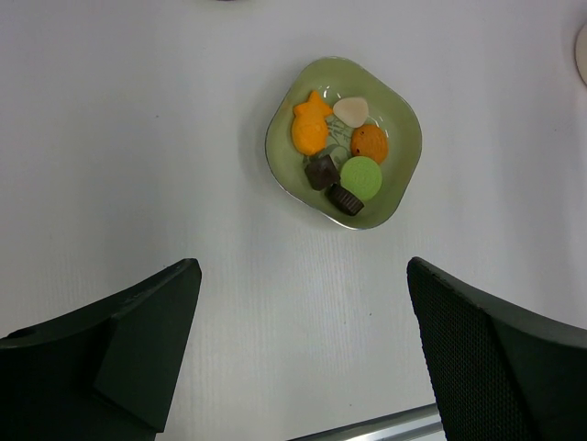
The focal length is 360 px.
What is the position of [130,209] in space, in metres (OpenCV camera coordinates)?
(-0.139, -0.009, 0.296)

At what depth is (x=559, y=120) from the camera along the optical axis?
1.535ft

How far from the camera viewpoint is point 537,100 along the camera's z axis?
45.7cm

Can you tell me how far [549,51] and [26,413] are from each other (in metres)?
0.614

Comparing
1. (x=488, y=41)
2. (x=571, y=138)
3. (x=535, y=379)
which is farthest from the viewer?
(x=571, y=138)

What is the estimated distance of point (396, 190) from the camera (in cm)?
34.4

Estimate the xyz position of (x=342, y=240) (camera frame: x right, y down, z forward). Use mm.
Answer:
(44, 19, 356)

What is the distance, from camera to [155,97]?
0.307 meters

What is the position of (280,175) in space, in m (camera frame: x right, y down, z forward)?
(-0.016, -0.041, 0.323)

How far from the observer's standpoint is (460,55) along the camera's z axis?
41.9 cm

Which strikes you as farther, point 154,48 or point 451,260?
point 451,260

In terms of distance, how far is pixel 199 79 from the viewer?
0.319 metres

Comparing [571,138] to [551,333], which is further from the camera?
[571,138]

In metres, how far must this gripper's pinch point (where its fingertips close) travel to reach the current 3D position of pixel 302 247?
0.193

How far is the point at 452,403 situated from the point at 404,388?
0.981 feet

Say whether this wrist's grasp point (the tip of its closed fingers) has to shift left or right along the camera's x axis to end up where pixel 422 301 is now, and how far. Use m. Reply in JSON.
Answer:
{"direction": "right", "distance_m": 0.045}

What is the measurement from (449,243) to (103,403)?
0.384m

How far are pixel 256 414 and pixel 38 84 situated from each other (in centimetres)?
33.0

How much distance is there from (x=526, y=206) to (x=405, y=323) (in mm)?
221

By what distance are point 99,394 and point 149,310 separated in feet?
0.089

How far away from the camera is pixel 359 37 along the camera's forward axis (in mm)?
375

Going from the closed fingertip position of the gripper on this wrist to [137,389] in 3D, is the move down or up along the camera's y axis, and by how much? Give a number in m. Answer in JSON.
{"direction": "down", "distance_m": 0.026}

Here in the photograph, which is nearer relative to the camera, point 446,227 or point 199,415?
point 199,415

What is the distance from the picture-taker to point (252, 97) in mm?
334

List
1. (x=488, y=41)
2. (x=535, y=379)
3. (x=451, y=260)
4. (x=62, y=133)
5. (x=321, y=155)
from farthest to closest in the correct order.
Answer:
(x=488, y=41) → (x=451, y=260) → (x=321, y=155) → (x=62, y=133) → (x=535, y=379)

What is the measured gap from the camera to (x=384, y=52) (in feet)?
1.264

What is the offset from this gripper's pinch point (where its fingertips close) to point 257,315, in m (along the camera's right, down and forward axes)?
(-0.038, 0.066, 0.176)
